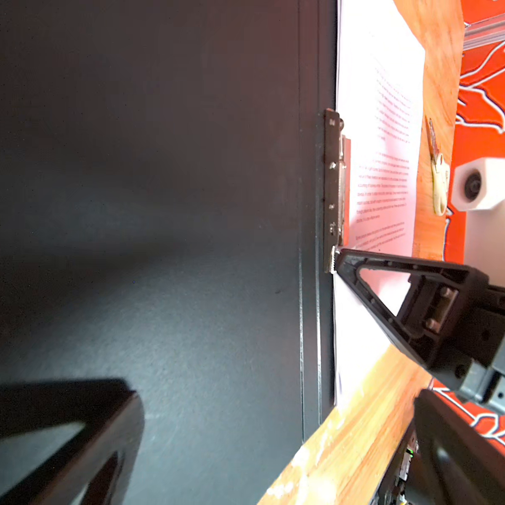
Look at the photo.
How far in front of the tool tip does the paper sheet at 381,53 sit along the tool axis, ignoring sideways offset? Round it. Roughly 22 cm ahead of the tips.
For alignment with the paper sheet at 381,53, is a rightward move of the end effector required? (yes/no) Yes.
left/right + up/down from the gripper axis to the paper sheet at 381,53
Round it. It's 10 cm to the right and 12 cm up in the gripper's frame.
